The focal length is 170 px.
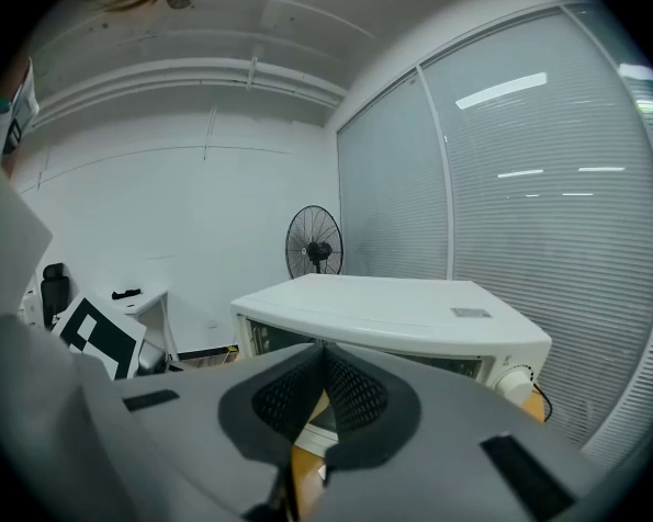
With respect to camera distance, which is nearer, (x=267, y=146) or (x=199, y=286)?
(x=199, y=286)

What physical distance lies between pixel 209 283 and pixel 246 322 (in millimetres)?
1548

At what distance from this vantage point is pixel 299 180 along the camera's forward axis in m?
1.731

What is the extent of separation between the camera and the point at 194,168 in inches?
49.34

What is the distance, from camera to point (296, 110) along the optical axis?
5.409 feet

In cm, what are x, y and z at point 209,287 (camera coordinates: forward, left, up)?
(140.6, 113.9, -25.8)

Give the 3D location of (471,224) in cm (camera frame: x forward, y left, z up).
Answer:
(65.8, -71.9, 18.5)

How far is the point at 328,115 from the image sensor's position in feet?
5.552

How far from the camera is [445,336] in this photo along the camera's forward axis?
0.128 metres

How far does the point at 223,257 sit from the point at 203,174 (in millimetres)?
844

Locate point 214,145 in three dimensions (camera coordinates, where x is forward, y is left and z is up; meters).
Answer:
(1.308, 1.145, 1.186)

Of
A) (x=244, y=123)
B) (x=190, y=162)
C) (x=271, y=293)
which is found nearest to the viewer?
(x=271, y=293)

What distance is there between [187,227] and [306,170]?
138.7 centimetres

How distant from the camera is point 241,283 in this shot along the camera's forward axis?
1550 mm

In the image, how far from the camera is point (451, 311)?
0.171 m

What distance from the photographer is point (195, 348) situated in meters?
1.343

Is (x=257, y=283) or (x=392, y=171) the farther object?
(x=257, y=283)

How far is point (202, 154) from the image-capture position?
1.265 m

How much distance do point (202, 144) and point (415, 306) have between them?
7.011 feet

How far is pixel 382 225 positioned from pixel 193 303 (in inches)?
73.11

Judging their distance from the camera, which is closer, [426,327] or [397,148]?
[426,327]

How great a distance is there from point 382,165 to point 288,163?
1058 mm

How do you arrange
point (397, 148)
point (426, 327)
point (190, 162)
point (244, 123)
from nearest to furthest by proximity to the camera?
point (426, 327) → point (397, 148) → point (190, 162) → point (244, 123)
